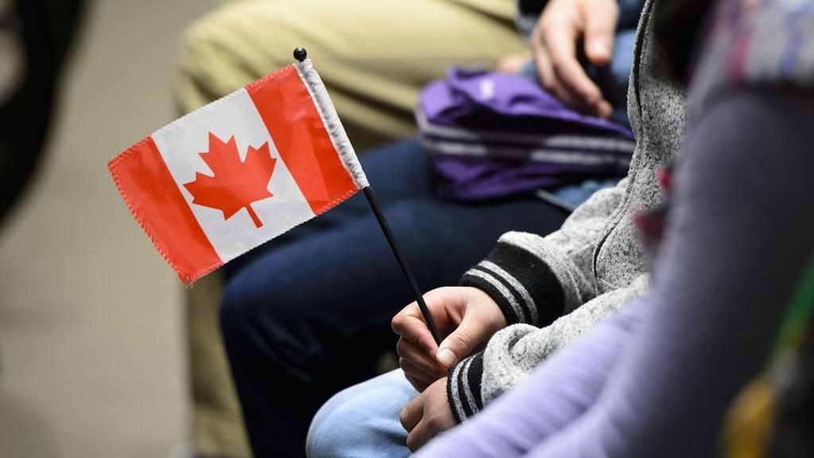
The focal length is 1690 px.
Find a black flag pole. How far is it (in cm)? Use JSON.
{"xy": [392, 240], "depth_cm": 114.6}
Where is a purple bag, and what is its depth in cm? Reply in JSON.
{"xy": [512, 137], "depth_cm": 143.3}
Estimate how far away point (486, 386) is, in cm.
102.4
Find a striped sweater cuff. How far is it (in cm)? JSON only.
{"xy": [518, 285], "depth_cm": 115.8}
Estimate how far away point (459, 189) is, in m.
1.454
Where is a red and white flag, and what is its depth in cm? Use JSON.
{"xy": [240, 172], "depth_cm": 114.1}
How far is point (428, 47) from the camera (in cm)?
171.9
